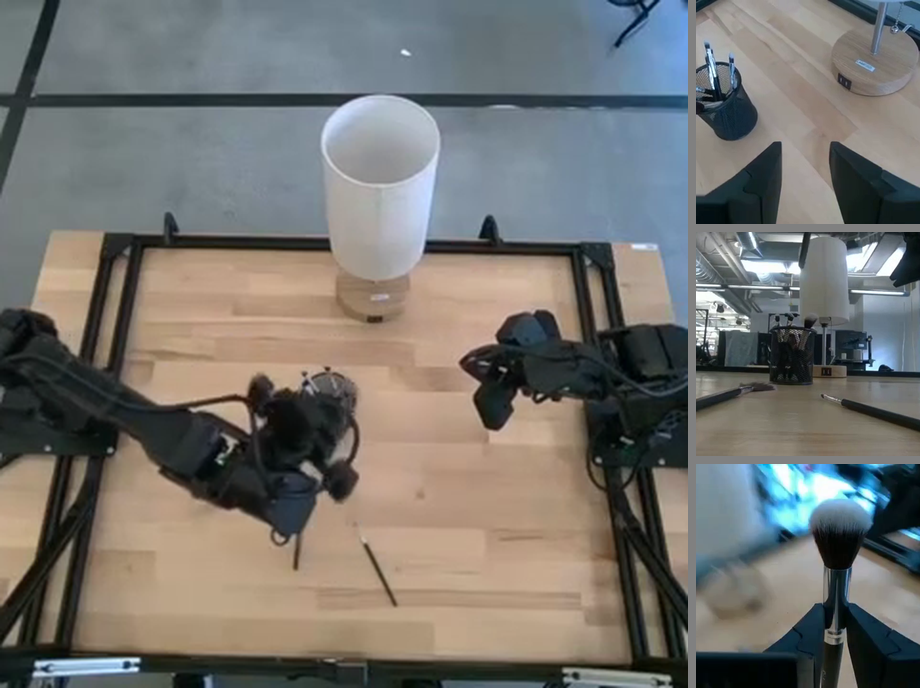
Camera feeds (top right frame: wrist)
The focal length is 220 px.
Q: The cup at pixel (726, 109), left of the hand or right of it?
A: left
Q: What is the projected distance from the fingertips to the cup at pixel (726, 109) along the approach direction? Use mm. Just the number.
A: 183
